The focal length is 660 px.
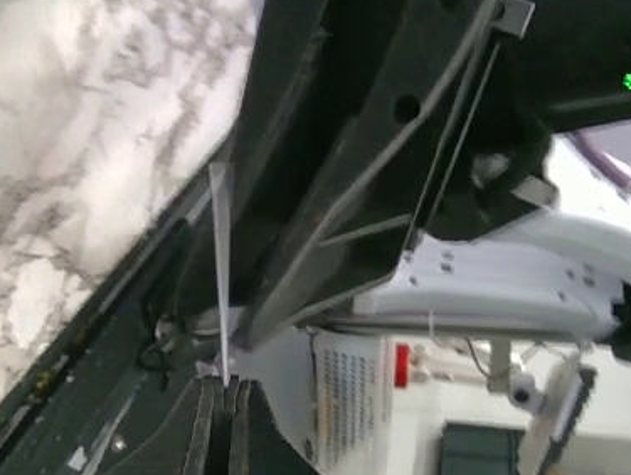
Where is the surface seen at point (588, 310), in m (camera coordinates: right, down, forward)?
(0.194, 0.053, 0.486)

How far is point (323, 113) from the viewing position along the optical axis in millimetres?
220

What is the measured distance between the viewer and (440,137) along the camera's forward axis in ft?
0.662

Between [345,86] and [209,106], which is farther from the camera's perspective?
[209,106]

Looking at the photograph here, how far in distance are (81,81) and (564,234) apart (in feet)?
0.994

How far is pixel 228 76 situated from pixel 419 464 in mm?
2477

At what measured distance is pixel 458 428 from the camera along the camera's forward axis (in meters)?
2.922

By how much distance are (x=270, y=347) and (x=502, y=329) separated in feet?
1.102

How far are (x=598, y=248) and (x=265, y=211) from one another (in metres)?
0.265

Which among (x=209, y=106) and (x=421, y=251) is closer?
(x=421, y=251)

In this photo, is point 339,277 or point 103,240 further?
point 103,240

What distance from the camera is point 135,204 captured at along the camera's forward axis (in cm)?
47.9

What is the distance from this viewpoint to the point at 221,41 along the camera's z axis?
2.106 ft

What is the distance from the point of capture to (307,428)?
99.4 cm

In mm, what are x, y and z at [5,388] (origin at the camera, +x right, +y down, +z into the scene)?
(-168, 81, 337)

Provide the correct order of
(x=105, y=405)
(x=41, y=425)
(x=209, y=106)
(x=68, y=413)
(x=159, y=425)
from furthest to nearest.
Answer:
(x=209, y=106)
(x=159, y=425)
(x=105, y=405)
(x=68, y=413)
(x=41, y=425)

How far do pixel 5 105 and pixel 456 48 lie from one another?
0.252 m

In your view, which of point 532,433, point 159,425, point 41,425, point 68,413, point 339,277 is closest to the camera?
point 339,277

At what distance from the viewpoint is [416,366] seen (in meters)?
1.599

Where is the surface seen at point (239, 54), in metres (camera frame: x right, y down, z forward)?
(-0.078, -0.184, 0.690)

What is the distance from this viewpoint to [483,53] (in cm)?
20.9

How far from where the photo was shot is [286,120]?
21.1 cm
